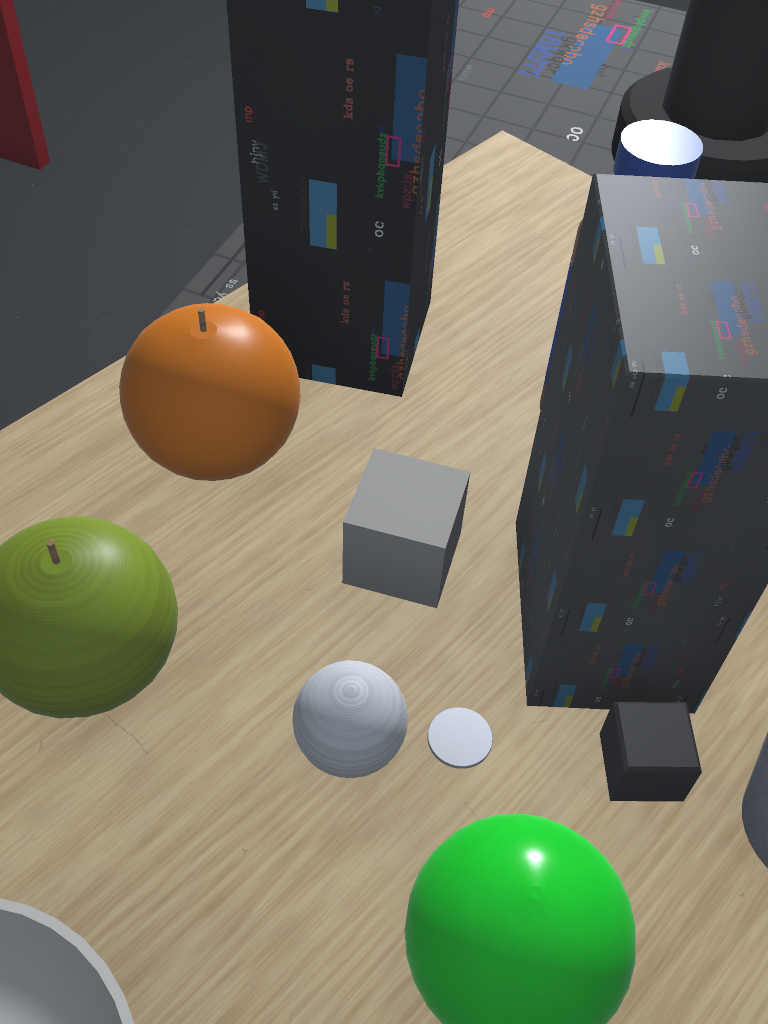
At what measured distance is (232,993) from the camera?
324 millimetres

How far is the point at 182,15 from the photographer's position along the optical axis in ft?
7.429

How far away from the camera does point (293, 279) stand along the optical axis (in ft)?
1.478

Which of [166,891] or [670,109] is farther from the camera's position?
[670,109]

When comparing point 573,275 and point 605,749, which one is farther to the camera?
point 605,749

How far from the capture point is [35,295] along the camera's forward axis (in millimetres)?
1668

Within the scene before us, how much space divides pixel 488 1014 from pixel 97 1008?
0.375ft

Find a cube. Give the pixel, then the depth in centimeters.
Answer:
(649, 751), 35.3 centimeters

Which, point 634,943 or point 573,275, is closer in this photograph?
point 634,943

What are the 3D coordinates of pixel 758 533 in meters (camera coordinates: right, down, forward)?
(0.109, 0.006, 0.306)

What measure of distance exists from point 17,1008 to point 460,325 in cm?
35.3

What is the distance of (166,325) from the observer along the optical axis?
417mm

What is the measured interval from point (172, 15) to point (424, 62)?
2159mm

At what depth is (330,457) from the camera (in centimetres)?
46.5

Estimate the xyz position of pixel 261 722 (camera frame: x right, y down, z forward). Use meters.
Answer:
(-0.045, 0.077, 0.382)

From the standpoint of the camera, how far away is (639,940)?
0.339 metres

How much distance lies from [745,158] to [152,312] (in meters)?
1.227

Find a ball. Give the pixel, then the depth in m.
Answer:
[520,926], 0.276 m

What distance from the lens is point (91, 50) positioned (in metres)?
2.155
